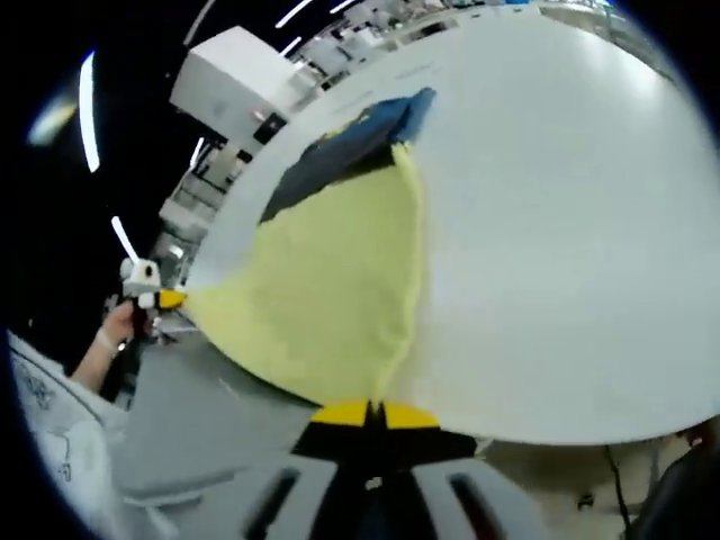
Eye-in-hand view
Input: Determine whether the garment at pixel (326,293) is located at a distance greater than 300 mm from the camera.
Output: no
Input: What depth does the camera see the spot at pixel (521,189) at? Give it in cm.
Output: 12.3 cm
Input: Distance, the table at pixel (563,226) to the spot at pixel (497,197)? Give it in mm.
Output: 50 mm
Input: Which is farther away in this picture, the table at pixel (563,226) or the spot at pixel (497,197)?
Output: the spot at pixel (497,197)
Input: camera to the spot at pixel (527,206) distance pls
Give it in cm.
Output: 11.7 cm
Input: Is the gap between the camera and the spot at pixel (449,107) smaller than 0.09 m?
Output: no
